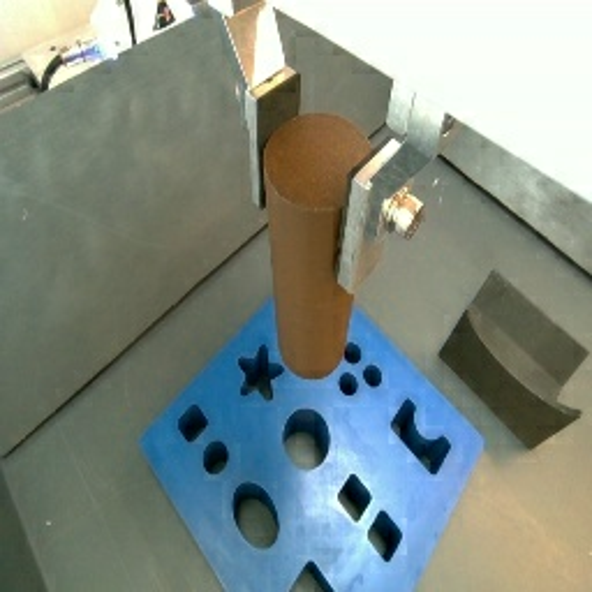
Would you say the spot at (216, 452) lies more than 160 mm from where the camera is?
1: No 2: Yes
2
Check which of the spot at (533, 285) and the spot at (308, 428) is farther from the camera.
1: the spot at (308, 428) 2: the spot at (533, 285)
2
what is distance of the spot at (401, 422) to the camera
1: 77 mm 2: 813 mm 3: 370 mm 4: 169 mm
3
Is the spot at (438, 65) nearer the camera than the spot at (528, 250) is?
1: No 2: Yes
2
Distance of the spot at (202, 128) from the lens?
1: 433 mm 2: 921 mm 3: 1958 mm 4: 204 mm
1
I need the actual distance from the spot at (308, 428) to the spot at (216, 452), not the on-screen one.
1: 37 mm 2: 59 mm 3: 94 mm
3
For the log: distance between the spot at (438, 65) and the spot at (202, 128)?
1: 247 mm 2: 404 mm
2
